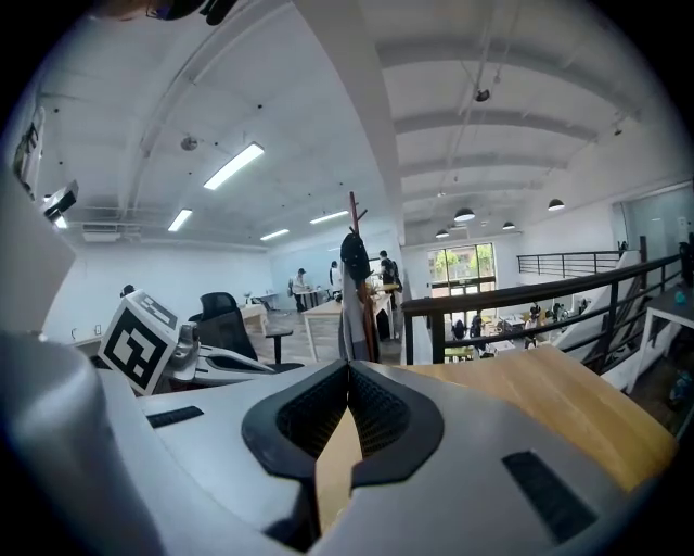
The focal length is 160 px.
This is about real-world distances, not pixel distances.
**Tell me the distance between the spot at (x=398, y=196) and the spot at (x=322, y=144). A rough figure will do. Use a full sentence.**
In the real scene, the spot at (x=398, y=196) and the spot at (x=322, y=144) are separated by 181 cm, point to point.

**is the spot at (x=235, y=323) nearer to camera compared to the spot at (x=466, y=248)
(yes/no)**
Yes.

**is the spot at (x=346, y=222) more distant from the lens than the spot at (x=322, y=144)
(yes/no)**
Yes.

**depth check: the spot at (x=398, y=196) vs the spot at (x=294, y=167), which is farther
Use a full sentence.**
Comparing how far the spot at (x=398, y=196) and the spot at (x=294, y=167) are from the camera, the farther is the spot at (x=294, y=167).

